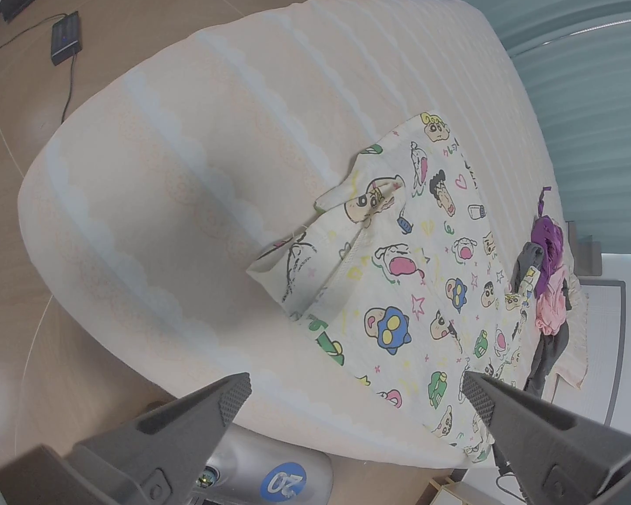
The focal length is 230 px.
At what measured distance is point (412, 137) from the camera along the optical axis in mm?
230

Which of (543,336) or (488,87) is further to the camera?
(543,336)

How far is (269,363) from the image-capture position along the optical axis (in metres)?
0.15

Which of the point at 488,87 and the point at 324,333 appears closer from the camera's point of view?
the point at 324,333

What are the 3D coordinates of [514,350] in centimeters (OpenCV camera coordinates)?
(44.6, 22.2, 36.4)

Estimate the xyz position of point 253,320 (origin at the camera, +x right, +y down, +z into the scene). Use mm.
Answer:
(-43, 46, 151)

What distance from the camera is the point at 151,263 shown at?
0.13m

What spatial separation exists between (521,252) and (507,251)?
0.344ft

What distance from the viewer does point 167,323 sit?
12.8 cm

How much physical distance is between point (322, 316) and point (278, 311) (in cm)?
3.2

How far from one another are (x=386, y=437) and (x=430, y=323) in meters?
0.14

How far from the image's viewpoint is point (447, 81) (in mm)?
292

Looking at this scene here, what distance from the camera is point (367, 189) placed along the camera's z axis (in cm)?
18.4

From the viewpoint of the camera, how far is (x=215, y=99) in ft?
0.48

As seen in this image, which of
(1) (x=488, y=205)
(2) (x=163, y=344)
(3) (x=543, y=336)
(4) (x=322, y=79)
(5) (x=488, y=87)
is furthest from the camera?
(3) (x=543, y=336)

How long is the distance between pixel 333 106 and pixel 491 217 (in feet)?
1.06

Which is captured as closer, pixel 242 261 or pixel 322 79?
pixel 242 261

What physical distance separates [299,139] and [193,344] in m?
0.17

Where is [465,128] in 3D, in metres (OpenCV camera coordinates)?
(0.239, -0.214, 0.300)

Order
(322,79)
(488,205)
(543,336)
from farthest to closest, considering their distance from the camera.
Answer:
1. (543,336)
2. (488,205)
3. (322,79)

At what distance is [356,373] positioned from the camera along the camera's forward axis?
177mm

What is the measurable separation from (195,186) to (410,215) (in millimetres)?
191

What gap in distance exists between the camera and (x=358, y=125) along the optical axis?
0.20m
